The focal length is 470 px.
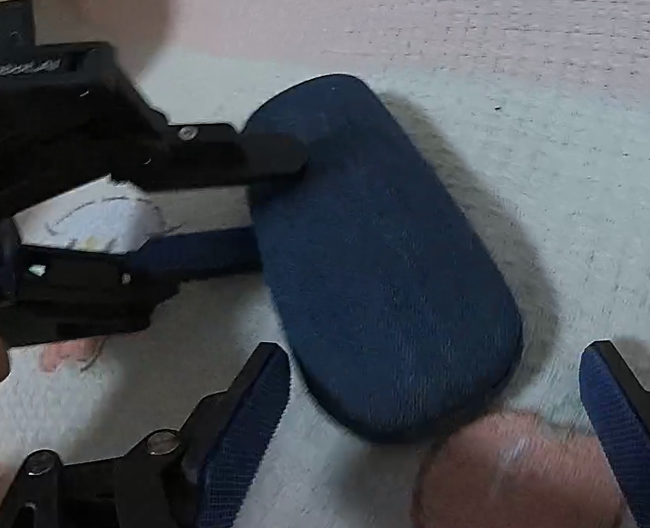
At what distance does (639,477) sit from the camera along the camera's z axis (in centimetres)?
6.9

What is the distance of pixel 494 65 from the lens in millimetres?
185

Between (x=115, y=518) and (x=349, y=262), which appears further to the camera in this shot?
(x=349, y=262)

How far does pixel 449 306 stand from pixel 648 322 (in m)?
0.058

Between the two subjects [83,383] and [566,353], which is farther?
[83,383]

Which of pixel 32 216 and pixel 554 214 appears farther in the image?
pixel 32 216

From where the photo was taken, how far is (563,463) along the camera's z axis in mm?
101

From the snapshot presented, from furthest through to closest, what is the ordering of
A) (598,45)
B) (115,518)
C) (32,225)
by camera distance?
(32,225)
(598,45)
(115,518)

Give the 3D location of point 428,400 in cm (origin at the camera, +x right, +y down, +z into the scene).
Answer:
(2.5, 3.5, 11.5)

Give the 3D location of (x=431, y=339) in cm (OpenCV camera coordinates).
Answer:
(2.8, 2.0, 12.2)

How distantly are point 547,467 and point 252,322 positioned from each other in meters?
0.112

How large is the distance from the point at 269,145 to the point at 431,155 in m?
0.066

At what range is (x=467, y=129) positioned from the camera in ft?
0.591

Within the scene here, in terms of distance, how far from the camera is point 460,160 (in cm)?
17.4

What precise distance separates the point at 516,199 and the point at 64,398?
22.2 centimetres

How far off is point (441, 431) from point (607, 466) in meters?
0.046

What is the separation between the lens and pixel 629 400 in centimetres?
7.9

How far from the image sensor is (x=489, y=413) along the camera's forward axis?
0.118m

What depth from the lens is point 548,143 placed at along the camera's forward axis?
16.1 cm

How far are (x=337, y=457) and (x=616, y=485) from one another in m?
0.077

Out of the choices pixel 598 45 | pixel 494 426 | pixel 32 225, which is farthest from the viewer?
pixel 32 225

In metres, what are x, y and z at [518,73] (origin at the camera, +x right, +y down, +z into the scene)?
(0.082, -0.084, 0.179)

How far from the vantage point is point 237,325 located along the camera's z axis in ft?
0.574
